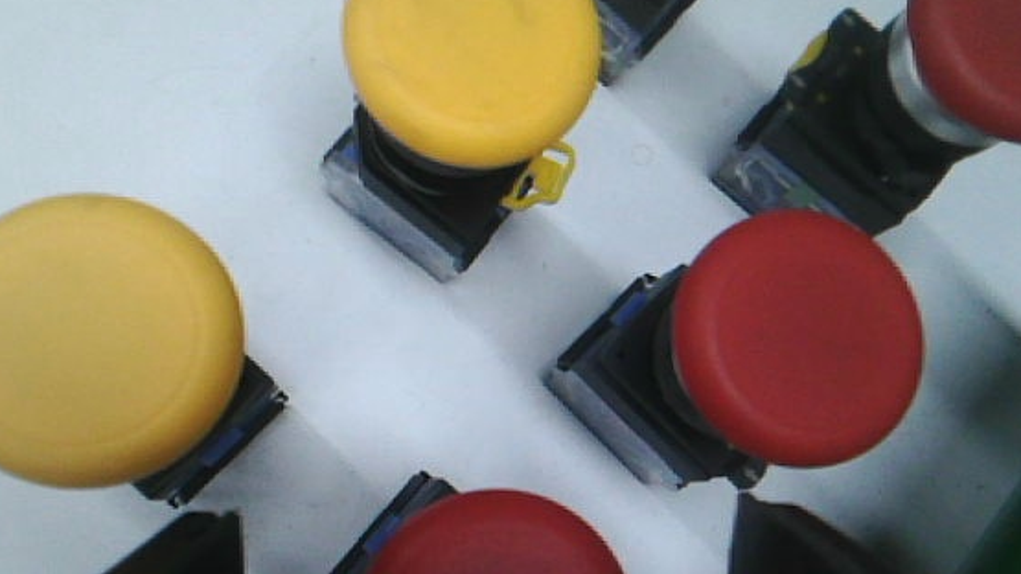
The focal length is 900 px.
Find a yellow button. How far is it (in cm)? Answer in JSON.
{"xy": [85, 321], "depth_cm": 11.4}
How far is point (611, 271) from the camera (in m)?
0.208
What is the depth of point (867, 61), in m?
0.170
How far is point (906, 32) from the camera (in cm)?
15.1
